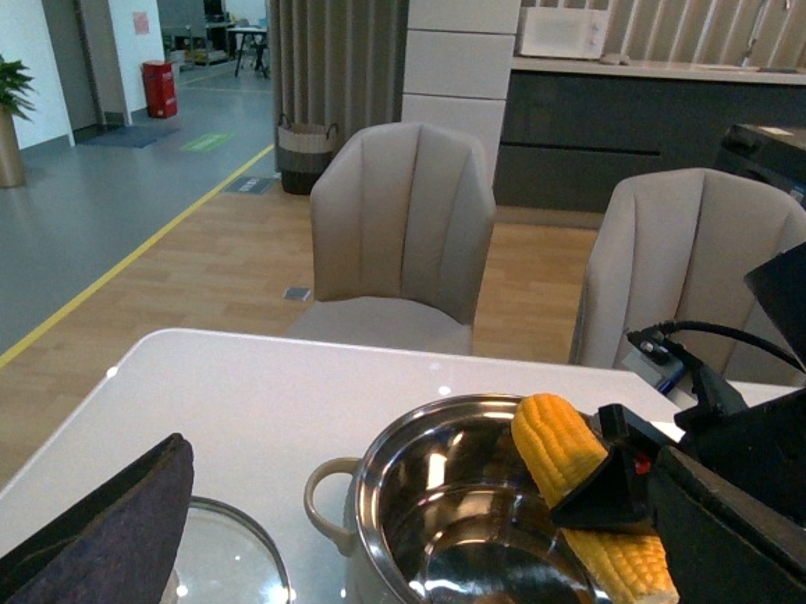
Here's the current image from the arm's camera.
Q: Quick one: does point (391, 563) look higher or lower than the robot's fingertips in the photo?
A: lower
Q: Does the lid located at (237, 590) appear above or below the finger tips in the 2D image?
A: below
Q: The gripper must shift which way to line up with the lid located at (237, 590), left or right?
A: left
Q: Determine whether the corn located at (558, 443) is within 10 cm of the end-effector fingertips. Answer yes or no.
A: no
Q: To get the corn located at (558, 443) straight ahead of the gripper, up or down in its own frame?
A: down
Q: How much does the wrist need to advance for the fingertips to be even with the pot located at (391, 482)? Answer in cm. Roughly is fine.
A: 23 cm
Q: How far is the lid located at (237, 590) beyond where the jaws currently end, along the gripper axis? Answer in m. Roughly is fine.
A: 0.23 m
